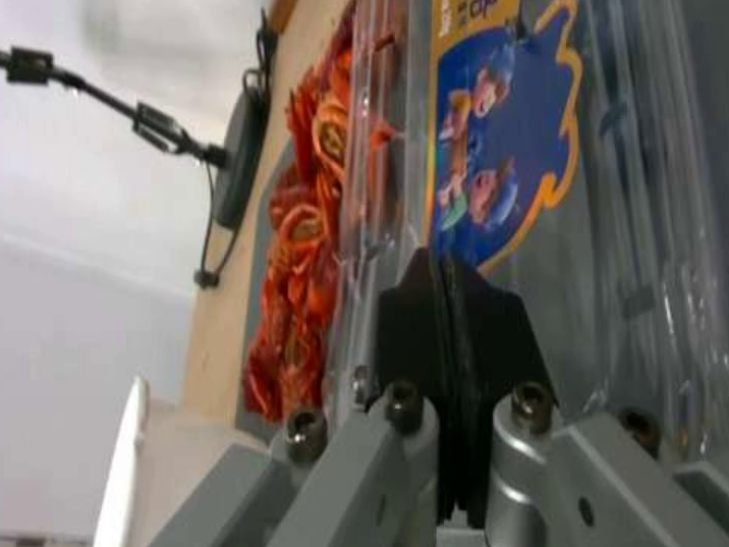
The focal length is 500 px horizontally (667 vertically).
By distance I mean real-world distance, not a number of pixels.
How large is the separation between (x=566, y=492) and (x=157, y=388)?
1163 mm

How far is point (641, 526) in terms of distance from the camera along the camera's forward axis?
64mm

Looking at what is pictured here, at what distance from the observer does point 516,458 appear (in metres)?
0.087

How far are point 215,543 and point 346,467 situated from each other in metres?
0.021

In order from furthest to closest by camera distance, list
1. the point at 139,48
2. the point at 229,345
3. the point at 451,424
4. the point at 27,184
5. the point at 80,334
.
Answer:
1. the point at 80,334
2. the point at 27,184
3. the point at 139,48
4. the point at 229,345
5. the point at 451,424

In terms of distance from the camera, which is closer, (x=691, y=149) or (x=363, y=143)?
(x=691, y=149)

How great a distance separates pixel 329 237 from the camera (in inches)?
11.04

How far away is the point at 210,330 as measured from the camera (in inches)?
25.66

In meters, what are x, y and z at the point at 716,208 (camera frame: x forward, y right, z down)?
(0.111, 0.083, -0.012)

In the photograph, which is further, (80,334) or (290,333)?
(80,334)

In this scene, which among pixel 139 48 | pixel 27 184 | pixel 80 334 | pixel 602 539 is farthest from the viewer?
pixel 80 334

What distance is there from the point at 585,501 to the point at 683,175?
7.4cm

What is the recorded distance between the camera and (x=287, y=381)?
11.42 inches

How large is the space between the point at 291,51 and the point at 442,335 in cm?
50.2

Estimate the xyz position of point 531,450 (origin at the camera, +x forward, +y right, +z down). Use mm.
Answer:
(85, 29, 23)

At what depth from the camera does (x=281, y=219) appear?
358 millimetres

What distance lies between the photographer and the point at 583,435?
0.077m

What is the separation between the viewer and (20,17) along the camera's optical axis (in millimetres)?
684

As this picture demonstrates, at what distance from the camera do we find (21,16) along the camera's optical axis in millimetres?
681

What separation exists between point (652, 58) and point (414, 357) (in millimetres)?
91

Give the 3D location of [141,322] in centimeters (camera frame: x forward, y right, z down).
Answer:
(115.1, -50.3, 8.2)

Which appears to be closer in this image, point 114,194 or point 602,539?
point 602,539

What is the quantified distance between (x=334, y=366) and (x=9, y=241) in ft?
3.447
